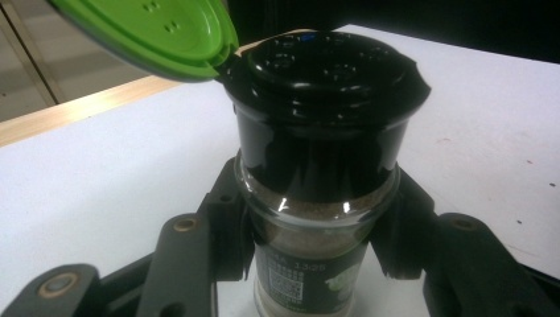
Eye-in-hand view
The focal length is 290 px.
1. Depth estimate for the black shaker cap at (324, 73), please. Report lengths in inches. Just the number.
2.0
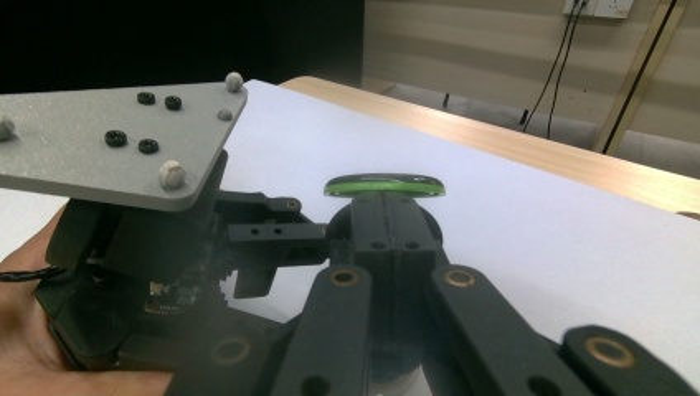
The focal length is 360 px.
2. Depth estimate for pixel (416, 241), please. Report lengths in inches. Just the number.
3.1
